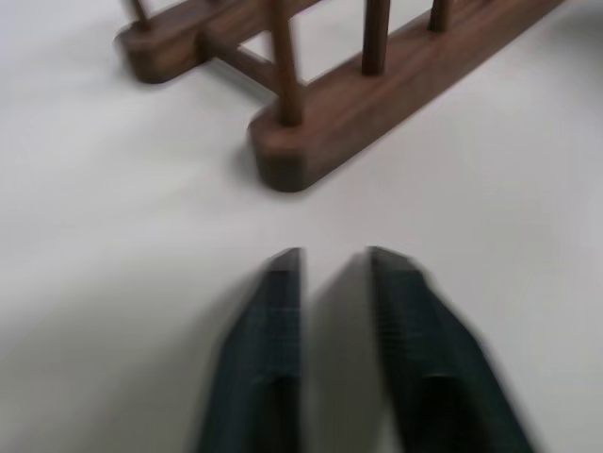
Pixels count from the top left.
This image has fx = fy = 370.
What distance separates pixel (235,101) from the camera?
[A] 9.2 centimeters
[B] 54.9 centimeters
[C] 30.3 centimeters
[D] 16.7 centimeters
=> [D]
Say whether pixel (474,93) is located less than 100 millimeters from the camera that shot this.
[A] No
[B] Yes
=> [A]
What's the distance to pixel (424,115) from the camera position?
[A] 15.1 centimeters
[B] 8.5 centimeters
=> [A]
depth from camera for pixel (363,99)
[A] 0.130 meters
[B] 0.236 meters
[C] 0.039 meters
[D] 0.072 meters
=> [A]
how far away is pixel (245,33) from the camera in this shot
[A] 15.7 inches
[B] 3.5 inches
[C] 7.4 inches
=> [C]
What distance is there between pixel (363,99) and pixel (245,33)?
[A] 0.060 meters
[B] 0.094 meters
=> [B]
